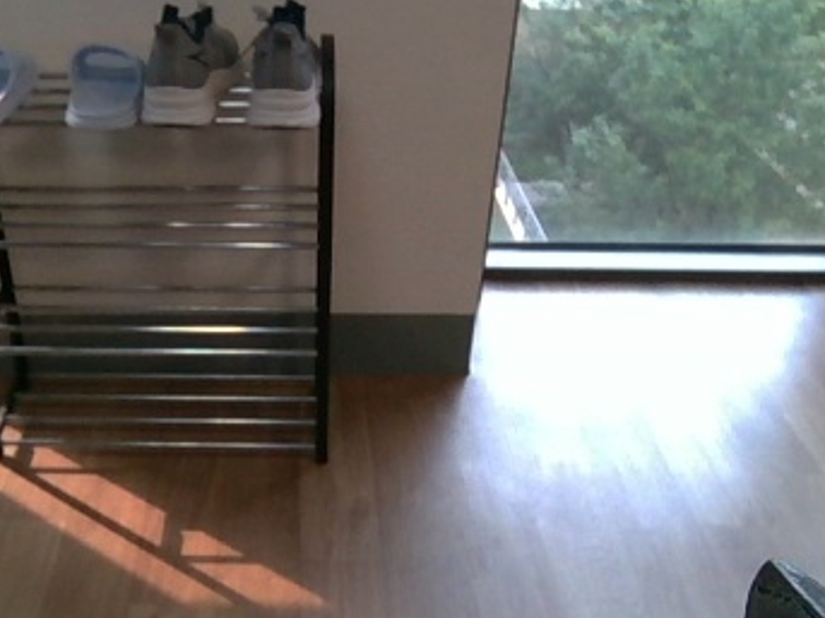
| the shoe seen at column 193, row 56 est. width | 4 inches |
